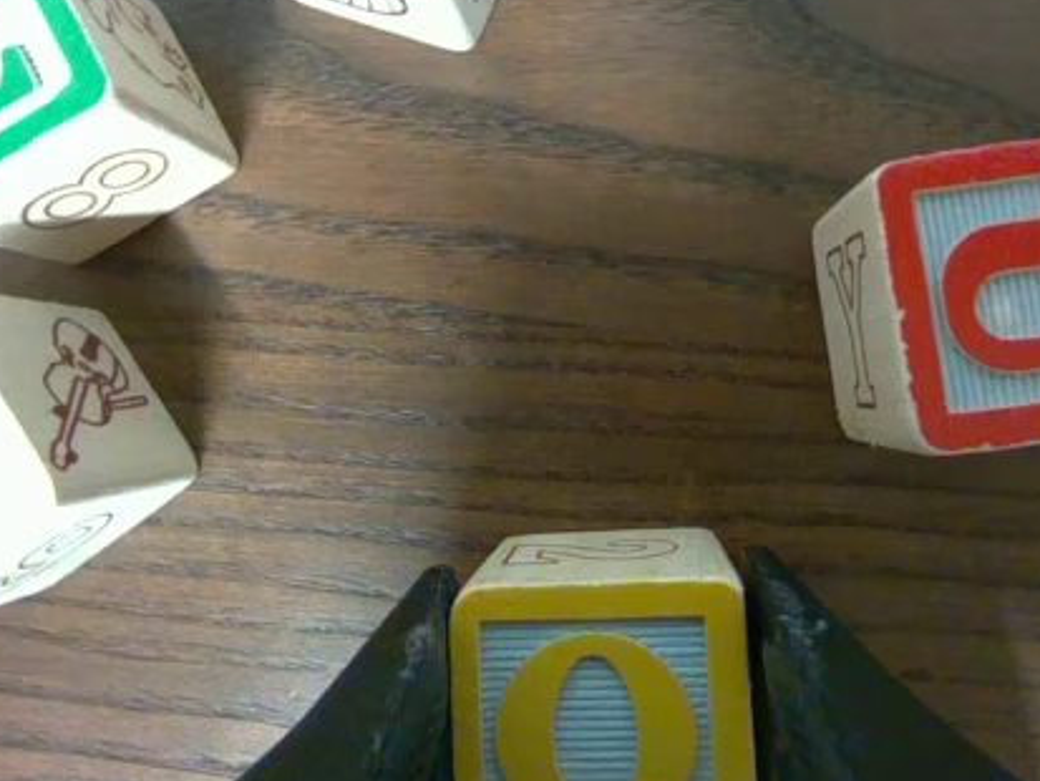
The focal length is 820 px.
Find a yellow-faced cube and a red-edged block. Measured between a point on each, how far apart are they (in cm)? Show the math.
Yellow-faced cube: at (600, 641), depth ≈ 8.1 cm
Red-edged block: at (1016, 311), depth ≈ 8.0 cm
Difference in the image plane ≈ 5.2 cm
Depth difference = 8.1 − 8.0 = 0.1 cm
Total distance = √(difference in the image plane² + depth difference²) = √(5.2² + 0.1²) = 5.2 cm
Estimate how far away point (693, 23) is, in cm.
11.6
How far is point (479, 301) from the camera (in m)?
0.115
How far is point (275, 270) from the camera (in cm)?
11.7
